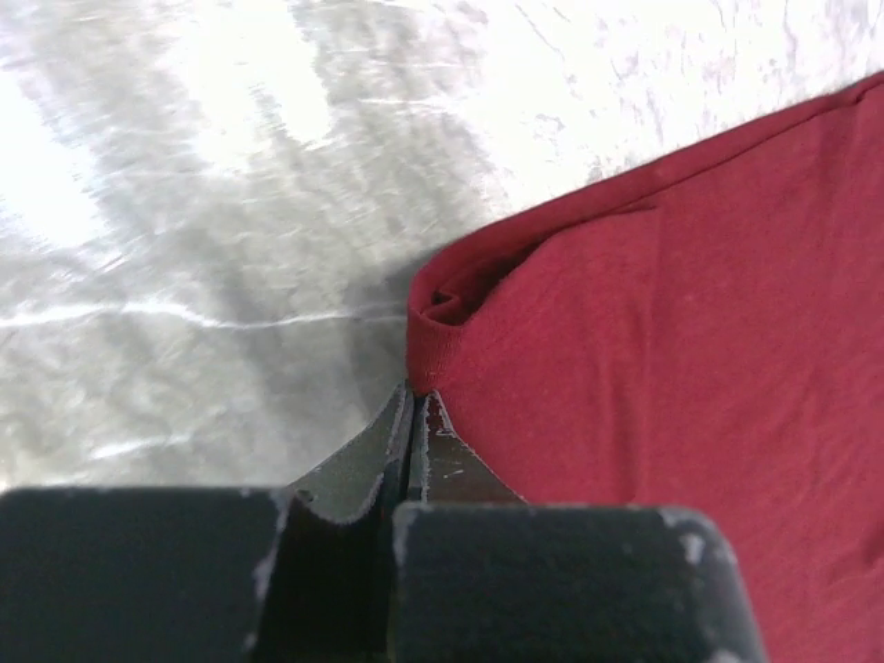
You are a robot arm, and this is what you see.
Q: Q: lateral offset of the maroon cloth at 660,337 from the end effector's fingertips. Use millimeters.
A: To line the gripper up with the maroon cloth at 660,337, it needs to move 101 millimeters right.
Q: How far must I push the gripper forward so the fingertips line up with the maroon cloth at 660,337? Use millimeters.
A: To be level with the maroon cloth at 660,337, the gripper must still advance 68 millimeters.
